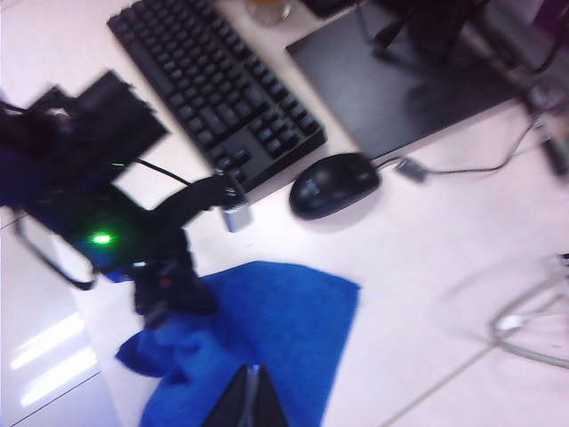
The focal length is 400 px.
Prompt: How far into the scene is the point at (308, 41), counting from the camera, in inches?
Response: about 22.7 inches

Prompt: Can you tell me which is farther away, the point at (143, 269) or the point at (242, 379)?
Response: the point at (143, 269)

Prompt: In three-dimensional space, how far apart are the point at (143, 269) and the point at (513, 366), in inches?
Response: about 13.8 inches

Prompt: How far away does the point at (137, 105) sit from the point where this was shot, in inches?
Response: about 10.6 inches

